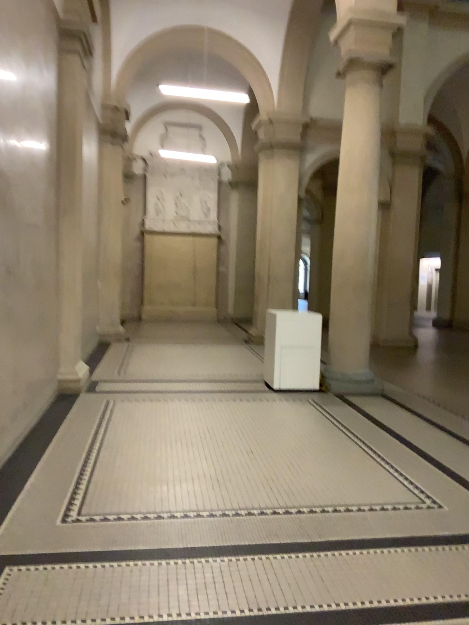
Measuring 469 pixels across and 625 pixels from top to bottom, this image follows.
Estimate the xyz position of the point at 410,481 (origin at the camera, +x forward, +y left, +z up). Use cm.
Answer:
(378, -127, -124)

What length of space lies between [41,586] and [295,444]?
2510mm

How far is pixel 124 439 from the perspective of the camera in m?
4.43

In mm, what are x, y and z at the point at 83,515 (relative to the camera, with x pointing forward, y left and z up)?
(3104, 913, -1225)

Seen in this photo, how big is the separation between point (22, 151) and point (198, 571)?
333 cm

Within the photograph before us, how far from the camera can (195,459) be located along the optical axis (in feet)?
13.3

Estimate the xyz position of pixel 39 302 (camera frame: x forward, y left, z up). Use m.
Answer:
(4.84, 1.84, 0.07)

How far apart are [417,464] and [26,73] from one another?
14.1ft

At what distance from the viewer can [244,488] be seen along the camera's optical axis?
356 cm

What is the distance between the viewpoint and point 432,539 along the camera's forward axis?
9.64ft

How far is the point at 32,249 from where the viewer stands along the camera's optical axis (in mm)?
4531

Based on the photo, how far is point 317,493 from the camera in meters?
3.52

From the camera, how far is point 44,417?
4961mm

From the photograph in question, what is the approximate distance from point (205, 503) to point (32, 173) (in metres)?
2.98

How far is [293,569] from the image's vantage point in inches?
103

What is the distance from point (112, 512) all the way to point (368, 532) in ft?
5.01

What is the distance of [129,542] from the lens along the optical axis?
9.23 feet
